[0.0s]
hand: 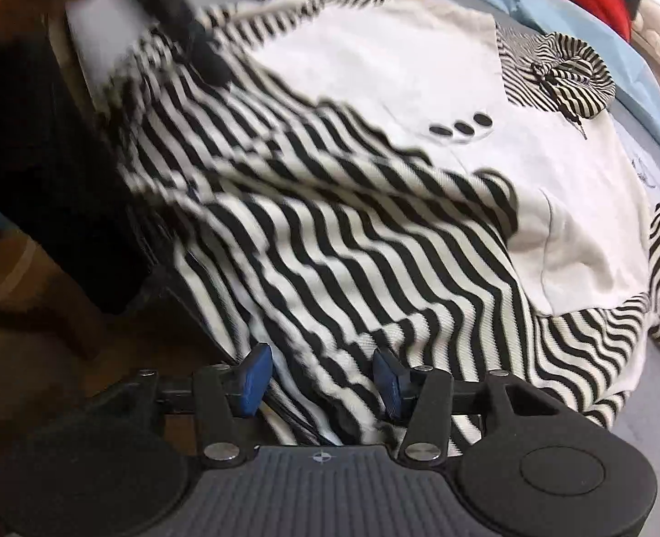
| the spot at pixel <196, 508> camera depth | 0.040 m. |
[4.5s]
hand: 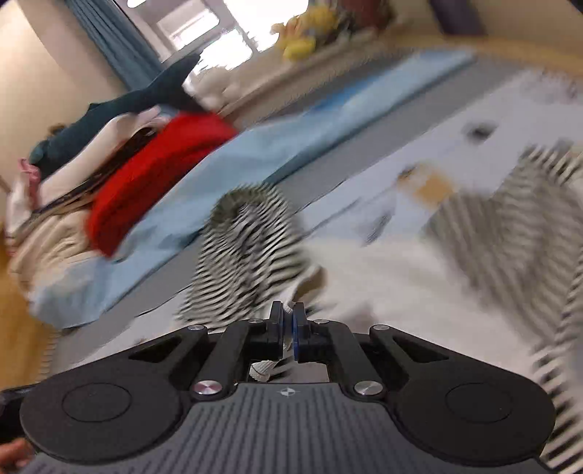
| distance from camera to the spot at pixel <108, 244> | 0.683 m. |
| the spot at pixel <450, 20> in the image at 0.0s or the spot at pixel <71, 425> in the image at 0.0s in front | The spot at pixel <71, 425> in the image at 0.0s. |
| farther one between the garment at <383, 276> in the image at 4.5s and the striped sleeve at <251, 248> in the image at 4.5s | The striped sleeve. |
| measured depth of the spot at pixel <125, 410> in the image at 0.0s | 0.068 m. |
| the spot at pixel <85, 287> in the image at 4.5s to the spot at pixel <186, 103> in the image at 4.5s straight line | 0.727 m. |
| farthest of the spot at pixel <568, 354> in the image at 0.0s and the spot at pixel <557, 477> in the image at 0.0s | The spot at pixel <568, 354> in the image at 0.0s. |
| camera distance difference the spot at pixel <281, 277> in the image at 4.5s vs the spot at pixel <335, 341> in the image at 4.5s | 0.275 m. |
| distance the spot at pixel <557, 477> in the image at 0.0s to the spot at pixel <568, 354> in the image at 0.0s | 0.193 m. |
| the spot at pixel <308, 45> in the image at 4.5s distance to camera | 0.963 m. |
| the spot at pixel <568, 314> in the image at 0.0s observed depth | 0.200 m. |
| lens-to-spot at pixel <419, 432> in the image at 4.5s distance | 0.040 m. |
